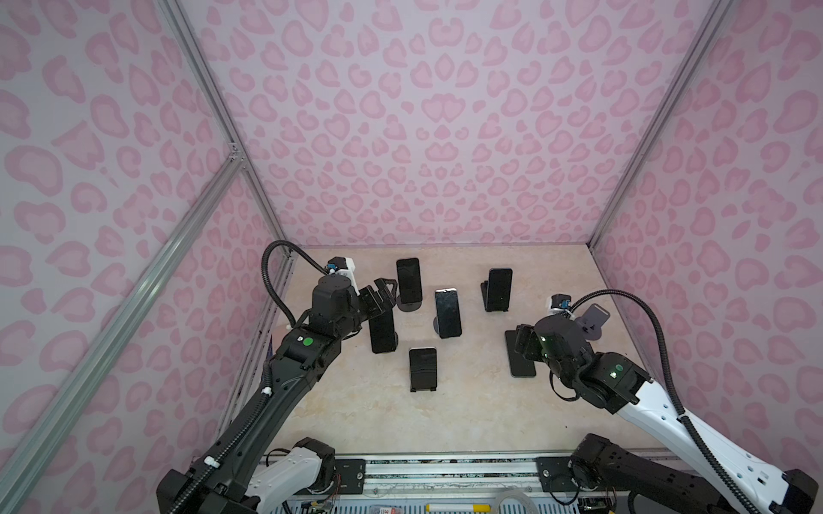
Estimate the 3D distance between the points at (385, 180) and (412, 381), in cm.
63.0
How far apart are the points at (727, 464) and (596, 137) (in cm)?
84.9
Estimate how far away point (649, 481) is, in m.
0.551
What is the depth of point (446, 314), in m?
0.957
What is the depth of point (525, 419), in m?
0.834
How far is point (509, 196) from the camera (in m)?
1.107
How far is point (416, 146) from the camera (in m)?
0.968
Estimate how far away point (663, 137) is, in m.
0.908
